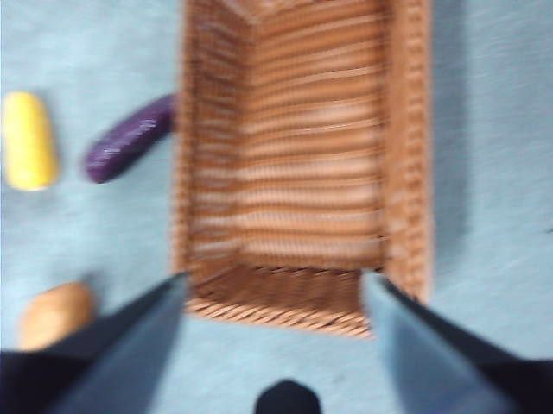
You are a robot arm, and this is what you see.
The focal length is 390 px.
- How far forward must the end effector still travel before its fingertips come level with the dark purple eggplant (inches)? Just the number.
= 10.6
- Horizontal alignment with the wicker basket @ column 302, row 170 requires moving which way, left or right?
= right
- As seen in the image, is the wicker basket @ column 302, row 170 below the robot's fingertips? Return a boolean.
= False
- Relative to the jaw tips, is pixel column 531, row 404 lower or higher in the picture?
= Lower
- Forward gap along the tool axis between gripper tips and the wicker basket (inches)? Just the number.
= 8.3
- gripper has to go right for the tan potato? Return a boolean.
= False
